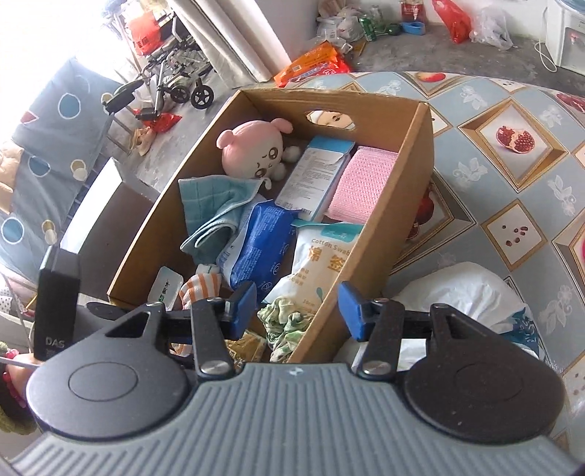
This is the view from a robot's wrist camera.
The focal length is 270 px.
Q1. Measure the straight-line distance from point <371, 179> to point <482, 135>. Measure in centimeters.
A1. Around 20.0 cm.

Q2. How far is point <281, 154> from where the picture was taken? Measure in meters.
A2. 0.396 m.

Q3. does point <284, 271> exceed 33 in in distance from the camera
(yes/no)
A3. No.

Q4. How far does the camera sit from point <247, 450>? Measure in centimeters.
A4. Looks like 3.7 cm.

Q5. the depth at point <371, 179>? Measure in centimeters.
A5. Looks like 32.3 cm.

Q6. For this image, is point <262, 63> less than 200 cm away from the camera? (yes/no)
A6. Yes.

